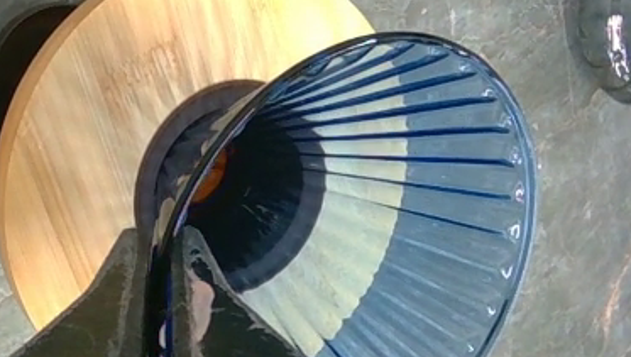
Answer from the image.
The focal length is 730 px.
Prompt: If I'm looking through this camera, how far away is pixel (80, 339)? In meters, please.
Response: 0.085m.

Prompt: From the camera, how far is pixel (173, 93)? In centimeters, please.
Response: 16.9cm.

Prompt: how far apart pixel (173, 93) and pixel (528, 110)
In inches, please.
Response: 11.4in.

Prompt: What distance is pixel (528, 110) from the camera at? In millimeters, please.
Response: 420mm.

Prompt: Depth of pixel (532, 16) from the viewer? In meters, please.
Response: 0.407m.

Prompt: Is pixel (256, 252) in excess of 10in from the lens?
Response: No.

